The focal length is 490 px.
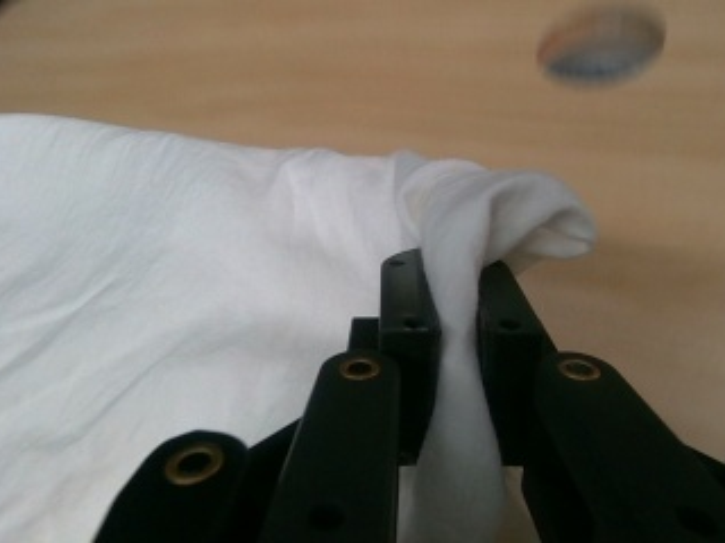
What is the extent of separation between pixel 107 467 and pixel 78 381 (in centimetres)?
4.5

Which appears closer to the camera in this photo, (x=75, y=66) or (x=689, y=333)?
(x=689, y=333)

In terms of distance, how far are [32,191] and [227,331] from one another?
12.9cm

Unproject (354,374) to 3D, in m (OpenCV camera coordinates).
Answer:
(-0.001, 0.015, 0.074)

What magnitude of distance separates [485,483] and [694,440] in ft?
0.23

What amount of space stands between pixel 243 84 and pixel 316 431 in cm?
22.9

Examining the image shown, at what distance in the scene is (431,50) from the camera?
21.5 cm

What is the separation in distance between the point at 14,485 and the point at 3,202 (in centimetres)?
12.7

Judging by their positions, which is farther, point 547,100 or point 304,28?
point 304,28

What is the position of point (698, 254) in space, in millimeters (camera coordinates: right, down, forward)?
(94, -5, 132)

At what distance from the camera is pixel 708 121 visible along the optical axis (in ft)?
0.49

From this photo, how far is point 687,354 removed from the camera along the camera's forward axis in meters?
0.12

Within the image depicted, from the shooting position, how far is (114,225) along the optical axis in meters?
0.19

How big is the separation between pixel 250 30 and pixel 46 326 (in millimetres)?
188

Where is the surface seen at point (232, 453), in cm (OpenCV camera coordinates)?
(-1.6, 2.2, 6.1)

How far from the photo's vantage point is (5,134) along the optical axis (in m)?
0.23

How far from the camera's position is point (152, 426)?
13.3cm

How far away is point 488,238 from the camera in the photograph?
0.317 ft

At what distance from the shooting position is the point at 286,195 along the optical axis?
6.27 inches

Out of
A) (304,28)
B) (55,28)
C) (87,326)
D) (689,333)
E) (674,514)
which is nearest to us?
(674,514)

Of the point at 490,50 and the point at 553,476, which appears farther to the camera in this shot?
the point at 490,50

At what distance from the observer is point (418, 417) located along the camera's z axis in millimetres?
78

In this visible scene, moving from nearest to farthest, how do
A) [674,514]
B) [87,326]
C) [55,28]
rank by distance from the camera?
[674,514], [87,326], [55,28]
